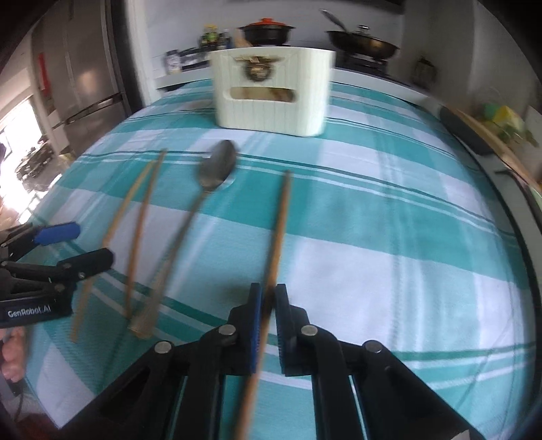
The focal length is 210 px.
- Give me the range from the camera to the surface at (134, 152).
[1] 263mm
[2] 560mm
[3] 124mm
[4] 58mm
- [1]
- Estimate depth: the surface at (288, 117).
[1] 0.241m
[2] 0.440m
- [1]
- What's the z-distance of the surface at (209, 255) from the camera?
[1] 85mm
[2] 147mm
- [2]
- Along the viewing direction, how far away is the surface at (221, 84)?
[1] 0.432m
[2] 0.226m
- [2]
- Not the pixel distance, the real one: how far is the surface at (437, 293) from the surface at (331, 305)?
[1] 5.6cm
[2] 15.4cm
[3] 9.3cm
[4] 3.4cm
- [3]
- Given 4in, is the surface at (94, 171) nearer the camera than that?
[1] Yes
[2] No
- [2]
